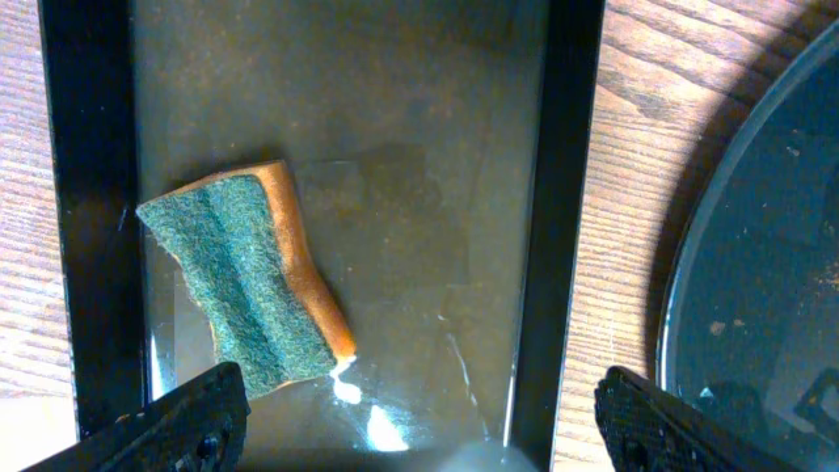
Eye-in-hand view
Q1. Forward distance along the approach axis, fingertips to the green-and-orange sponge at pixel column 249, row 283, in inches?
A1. about 2.9in

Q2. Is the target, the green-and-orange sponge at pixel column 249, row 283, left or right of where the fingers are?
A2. left

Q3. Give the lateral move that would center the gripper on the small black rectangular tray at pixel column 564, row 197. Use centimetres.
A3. 5.8cm to the right

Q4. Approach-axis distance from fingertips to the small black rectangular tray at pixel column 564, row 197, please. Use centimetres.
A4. about 9.1cm

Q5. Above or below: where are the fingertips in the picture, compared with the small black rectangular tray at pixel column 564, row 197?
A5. below

